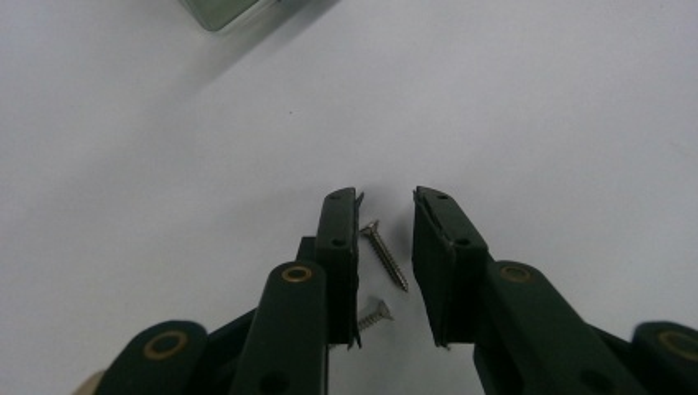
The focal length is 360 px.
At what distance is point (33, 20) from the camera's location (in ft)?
0.381

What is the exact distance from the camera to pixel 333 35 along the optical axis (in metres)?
0.122

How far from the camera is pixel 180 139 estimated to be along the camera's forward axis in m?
0.114

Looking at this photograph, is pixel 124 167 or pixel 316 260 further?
pixel 124 167

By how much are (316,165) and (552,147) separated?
80mm

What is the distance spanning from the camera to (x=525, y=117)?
0.122 metres

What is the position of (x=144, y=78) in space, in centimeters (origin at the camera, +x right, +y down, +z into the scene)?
(-6.7, -3.9, 11.6)

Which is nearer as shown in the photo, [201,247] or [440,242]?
[440,242]

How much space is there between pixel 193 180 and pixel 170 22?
0.055 meters

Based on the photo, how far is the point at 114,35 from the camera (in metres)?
0.117

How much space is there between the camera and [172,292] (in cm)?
10.8

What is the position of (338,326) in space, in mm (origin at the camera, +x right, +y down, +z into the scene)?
(-2, 28, 76)

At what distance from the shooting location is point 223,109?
116mm

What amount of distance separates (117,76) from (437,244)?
0.113m

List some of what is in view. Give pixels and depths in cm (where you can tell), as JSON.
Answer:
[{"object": "box", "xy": [229, 9]}, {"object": "longer screw", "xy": [382, 254], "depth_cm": 11.2}, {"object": "shorter screw", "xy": [374, 315], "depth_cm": 11.0}]

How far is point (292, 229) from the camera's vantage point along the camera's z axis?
11.3 centimetres

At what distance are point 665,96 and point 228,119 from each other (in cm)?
15.3
